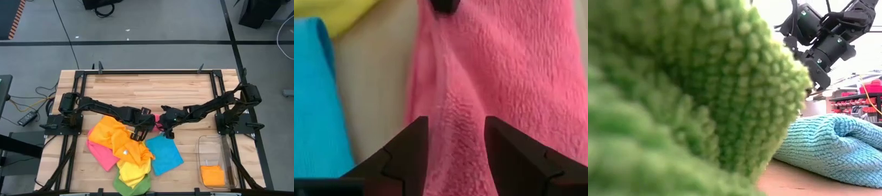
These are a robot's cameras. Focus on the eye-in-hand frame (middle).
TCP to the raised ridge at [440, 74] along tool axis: 25 mm
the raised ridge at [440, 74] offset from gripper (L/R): Left: 9 mm
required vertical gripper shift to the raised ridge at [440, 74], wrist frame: Up: 15 mm
